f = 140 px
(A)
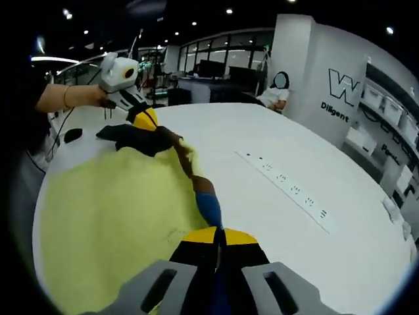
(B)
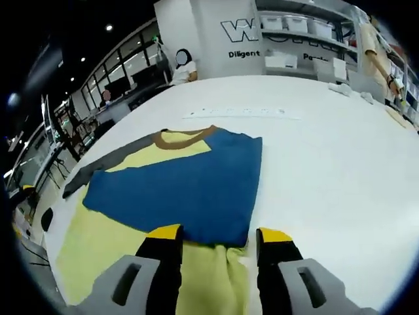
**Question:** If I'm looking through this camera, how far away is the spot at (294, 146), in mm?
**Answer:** approx. 193 mm

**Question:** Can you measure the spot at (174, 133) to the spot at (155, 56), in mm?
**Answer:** approx. 2523 mm

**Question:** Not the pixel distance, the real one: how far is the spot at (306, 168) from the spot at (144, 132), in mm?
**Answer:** approx. 386 mm

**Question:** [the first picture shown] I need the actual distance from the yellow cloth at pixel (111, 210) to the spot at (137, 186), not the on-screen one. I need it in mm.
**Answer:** approx. 65 mm

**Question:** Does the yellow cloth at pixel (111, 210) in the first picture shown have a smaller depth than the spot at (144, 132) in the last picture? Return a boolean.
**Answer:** true

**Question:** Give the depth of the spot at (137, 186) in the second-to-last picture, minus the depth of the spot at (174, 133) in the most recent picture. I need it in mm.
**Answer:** -65 mm

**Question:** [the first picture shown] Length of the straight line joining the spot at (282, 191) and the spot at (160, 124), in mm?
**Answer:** approx. 408 mm

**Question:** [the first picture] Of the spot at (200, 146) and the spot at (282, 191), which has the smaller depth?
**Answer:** the spot at (282, 191)

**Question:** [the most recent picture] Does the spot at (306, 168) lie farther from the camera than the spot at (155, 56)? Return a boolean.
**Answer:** false

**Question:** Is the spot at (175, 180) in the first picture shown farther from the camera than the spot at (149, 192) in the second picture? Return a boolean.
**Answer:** true

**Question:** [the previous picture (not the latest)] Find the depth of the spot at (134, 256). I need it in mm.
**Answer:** approx. 120 mm

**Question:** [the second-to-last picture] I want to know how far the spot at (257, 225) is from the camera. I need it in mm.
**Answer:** approx. 182 mm

